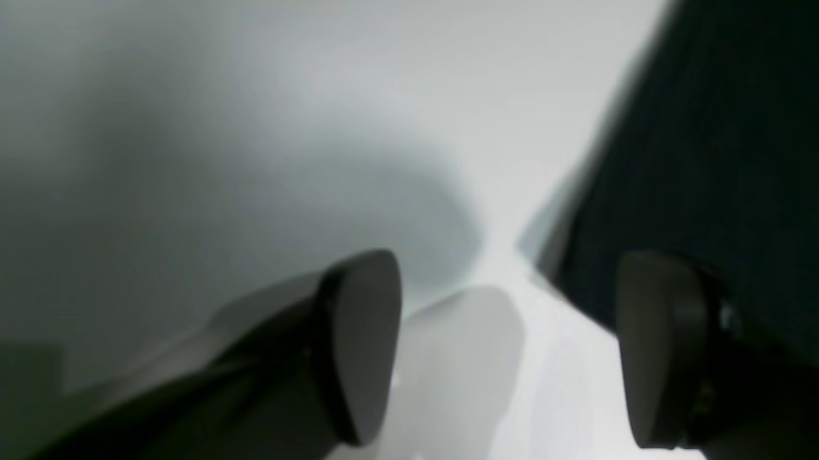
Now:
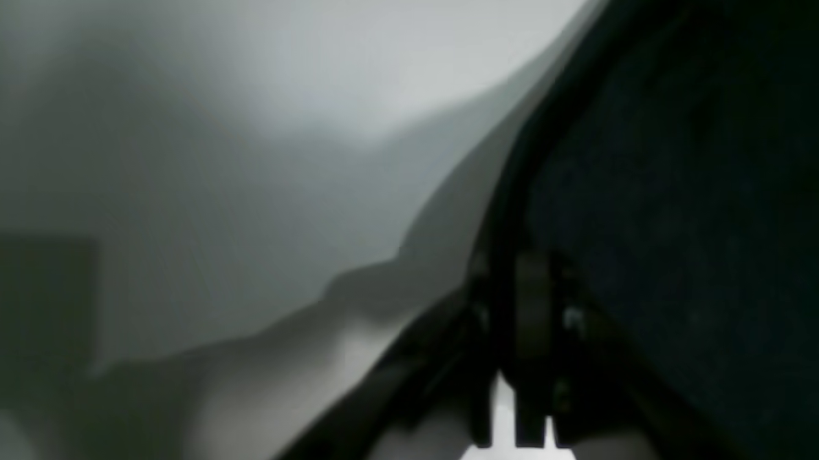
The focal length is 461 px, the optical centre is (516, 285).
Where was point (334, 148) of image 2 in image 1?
[400, 150]
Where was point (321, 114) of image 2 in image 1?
[389, 123]
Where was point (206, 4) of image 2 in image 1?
[297, 41]
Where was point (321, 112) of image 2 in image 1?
[388, 121]
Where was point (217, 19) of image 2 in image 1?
[306, 52]
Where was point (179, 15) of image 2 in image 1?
[277, 50]
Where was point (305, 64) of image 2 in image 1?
[375, 85]
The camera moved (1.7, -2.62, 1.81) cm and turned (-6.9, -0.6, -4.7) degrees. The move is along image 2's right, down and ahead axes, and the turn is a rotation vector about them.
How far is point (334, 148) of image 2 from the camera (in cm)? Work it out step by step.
In image 1: (400, 150)
Lens distortion: small
Corrected for the turn = (400, 150) rotated by (6.9, 0.6, 4.7) degrees = (414, 78)
Disparity in x = 414 − 334 = 80 px
Pixels from centre = 414 − 516 = -102 px
Depth = (focal length × move right − pixels from centre × move ahead) / disparity = (461 × 1.7 − (-102) × 1.81) / 80 = (783.7 − (-184.62)) / 80 = 968.32 / 80 = 12.1 cm
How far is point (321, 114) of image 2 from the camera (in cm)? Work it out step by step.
In image 1: (389, 123)
Lens distortion: small
Corrected for the turn = (389, 123) rotated by (6.9, 0.6, 4.7) degrees = (404, 48)
Disparity in x = 404 − 321 = 83 px
Pixels from centre = 404 − 516 = -112 px
Depth = (focal length × move right − pixels from centre × move ahead) / disparity = (461 × 1.7 − (-112) × 1.81) / 83 = (783.7 − (-202.72)) / 83 = 986.42 / 83 = 11.9 cm
